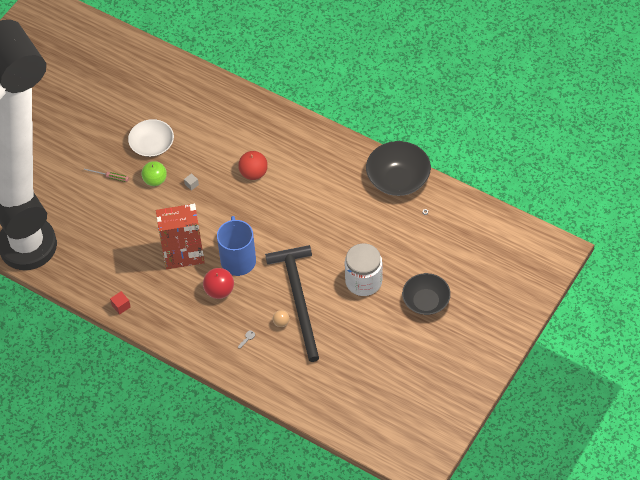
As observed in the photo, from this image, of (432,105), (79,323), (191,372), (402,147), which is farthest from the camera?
(432,105)

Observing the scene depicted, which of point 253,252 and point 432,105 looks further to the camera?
point 432,105

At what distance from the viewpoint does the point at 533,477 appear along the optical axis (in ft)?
15.775

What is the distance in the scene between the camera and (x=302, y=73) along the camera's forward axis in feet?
18.306

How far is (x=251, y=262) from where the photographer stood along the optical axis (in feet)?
14.158

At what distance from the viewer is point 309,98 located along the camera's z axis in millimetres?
5526

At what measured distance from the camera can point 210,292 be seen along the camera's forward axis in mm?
4259

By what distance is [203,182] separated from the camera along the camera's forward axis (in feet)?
14.719

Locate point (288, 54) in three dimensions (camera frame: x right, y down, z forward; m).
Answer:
(-0.098, -0.579, 5.623)

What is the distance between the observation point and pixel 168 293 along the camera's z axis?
431.3 centimetres

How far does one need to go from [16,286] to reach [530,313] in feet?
5.454

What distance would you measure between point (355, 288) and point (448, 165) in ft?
3.922

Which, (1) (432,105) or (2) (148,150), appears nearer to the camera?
(2) (148,150)

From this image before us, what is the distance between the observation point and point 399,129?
17.882 feet

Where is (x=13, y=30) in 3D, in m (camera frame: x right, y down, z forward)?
(-0.652, -0.446, 3.832)

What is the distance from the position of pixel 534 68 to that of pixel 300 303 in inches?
64.30

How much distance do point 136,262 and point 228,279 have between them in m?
0.254
